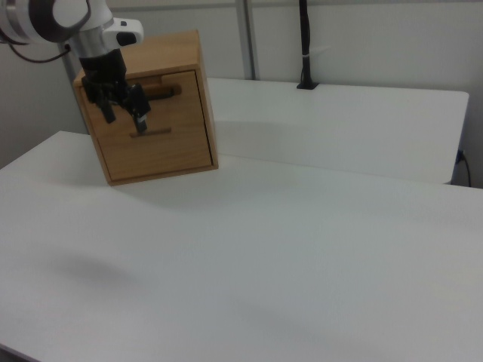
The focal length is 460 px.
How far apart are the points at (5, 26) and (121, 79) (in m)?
0.210
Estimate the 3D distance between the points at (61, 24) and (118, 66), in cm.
15.8
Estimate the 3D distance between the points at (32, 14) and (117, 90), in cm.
22.0
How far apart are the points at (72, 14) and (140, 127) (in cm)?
25.6
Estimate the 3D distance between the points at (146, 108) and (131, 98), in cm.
3.6
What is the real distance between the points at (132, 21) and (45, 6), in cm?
18.8
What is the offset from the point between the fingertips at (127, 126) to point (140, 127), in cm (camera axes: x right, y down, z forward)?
3.6, 0.7, -3.8
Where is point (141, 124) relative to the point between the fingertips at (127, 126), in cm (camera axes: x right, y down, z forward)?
3.9, 0.2, -4.5
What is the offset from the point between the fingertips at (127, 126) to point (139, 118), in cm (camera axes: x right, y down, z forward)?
3.7, -0.9, -5.5
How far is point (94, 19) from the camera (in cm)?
76.2
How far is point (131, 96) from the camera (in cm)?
84.0
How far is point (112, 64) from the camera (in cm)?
82.0
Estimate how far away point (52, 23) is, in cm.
67.3
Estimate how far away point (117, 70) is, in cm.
83.2
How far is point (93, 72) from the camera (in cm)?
82.0
